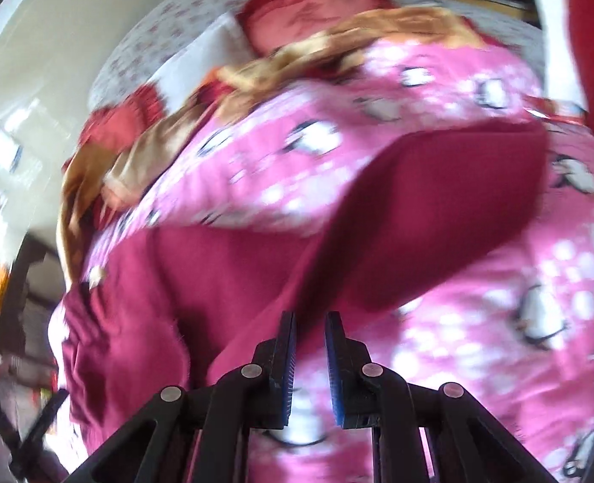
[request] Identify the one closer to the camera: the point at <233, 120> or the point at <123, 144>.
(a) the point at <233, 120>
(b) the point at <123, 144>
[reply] (a) the point at <233, 120>
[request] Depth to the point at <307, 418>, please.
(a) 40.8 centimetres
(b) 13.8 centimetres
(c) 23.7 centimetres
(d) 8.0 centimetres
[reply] (b) 13.8 centimetres
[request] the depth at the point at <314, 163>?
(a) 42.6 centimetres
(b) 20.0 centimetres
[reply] (b) 20.0 centimetres
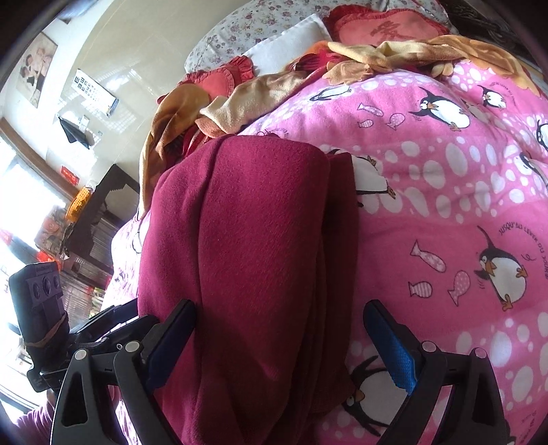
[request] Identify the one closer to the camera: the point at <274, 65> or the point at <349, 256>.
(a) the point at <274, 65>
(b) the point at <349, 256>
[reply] (b) the point at <349, 256>
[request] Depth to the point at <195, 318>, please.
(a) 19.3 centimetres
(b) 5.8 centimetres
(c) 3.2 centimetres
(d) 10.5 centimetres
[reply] (d) 10.5 centimetres
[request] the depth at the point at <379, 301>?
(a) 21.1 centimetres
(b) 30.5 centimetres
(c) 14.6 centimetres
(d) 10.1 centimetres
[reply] (d) 10.1 centimetres
